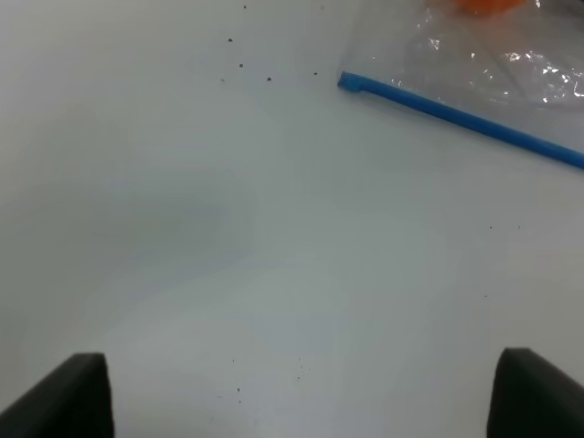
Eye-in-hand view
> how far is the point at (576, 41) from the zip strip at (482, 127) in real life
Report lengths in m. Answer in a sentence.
distance from the zip strip at (482, 127) to the point at (576, 41) is roughly 0.088 metres
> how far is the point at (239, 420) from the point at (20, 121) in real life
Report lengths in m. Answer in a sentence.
distance from the point at (20, 121) to the point at (239, 420) is roughly 0.182 metres
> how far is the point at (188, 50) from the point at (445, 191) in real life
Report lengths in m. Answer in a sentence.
distance from the point at (445, 191) to the point at (188, 50) is roughly 0.158 metres
